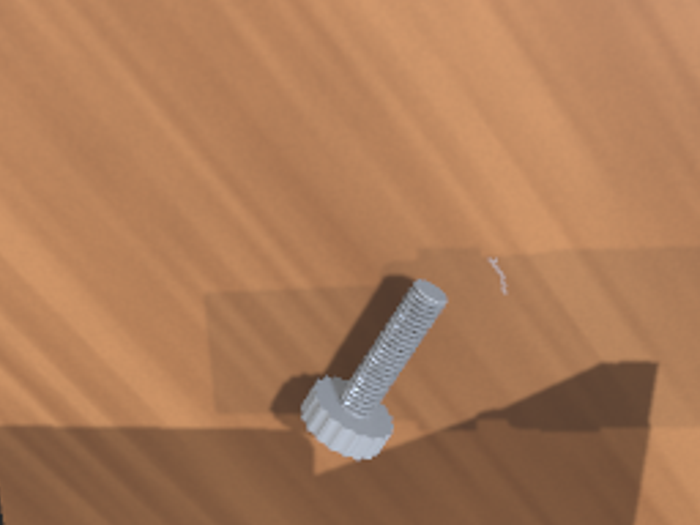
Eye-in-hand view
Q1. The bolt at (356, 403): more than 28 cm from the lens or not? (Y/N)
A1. N

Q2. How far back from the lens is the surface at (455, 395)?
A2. roughly 15.2 cm

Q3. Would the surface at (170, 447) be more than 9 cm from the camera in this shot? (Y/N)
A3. Y

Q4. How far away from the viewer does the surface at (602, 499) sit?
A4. roughly 15.9 cm

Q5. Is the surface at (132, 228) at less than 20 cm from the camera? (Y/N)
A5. Y

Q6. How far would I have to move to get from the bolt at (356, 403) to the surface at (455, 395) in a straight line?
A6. roughly 1.6 cm

